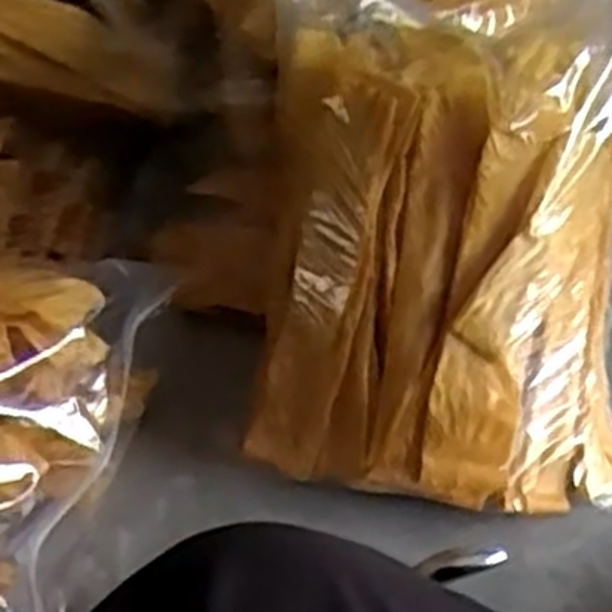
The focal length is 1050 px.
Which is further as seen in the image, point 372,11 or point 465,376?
point 372,11

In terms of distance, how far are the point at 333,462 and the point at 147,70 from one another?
0.540 m

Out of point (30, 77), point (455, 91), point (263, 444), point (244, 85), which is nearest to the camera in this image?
point (455, 91)

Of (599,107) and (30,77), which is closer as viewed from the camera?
(599,107)

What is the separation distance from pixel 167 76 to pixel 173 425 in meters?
0.433

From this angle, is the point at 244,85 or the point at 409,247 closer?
the point at 409,247

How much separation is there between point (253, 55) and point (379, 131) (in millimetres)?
256

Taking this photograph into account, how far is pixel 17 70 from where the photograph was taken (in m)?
1.156

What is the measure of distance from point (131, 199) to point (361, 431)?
447mm

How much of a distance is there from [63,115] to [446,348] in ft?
1.849

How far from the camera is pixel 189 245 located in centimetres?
115.1

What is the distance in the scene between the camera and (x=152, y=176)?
1.180 meters

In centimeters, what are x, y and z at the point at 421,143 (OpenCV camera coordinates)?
(8.8, -12.6, 82.5)

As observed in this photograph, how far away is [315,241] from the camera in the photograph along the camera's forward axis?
869 mm

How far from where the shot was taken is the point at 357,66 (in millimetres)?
844

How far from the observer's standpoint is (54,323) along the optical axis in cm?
85.3

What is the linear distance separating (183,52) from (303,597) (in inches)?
33.08

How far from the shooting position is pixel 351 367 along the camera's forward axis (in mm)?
861

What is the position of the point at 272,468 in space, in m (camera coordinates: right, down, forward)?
(-0.030, 0.145, 0.929)

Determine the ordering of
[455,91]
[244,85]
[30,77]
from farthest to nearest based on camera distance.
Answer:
[30,77] → [244,85] → [455,91]

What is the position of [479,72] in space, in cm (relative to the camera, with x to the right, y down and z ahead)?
(13.4, -18.2, 83.7)

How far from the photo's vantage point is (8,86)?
1.155 m

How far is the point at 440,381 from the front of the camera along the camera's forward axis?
2.782ft
